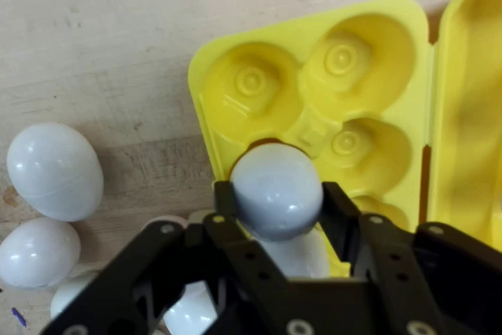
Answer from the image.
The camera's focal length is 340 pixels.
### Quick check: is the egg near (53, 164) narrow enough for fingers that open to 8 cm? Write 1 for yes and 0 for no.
1

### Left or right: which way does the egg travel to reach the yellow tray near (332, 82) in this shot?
Right

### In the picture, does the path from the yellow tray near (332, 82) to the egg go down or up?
Down

